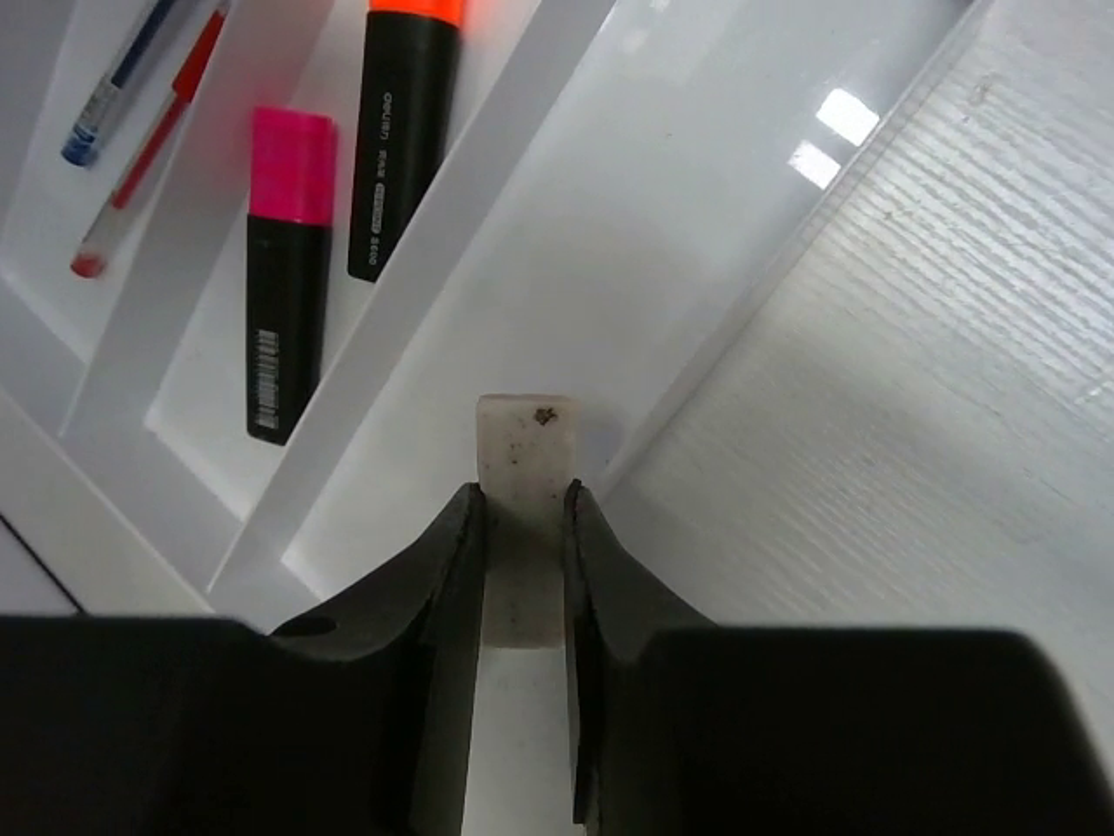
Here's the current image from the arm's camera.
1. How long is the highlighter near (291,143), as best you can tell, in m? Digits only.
0.103
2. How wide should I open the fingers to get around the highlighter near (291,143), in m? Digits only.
0.024
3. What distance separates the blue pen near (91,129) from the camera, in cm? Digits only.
24.2
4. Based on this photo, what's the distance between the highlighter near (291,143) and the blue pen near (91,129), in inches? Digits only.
3.9
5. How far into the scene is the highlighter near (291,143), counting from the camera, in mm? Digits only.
203
